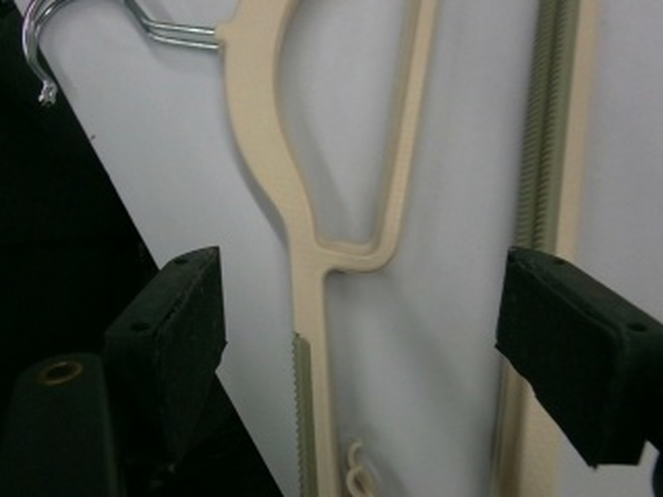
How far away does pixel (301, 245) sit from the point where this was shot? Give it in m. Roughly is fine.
It's about 0.16 m away.
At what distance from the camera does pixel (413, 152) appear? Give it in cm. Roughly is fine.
Approximately 17 cm.
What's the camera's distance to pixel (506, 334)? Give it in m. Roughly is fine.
I'd say 0.10 m.
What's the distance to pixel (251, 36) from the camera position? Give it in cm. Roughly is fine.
It's about 17 cm away.
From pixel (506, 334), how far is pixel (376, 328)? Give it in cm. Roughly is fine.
About 6 cm.
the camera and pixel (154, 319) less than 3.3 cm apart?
No.
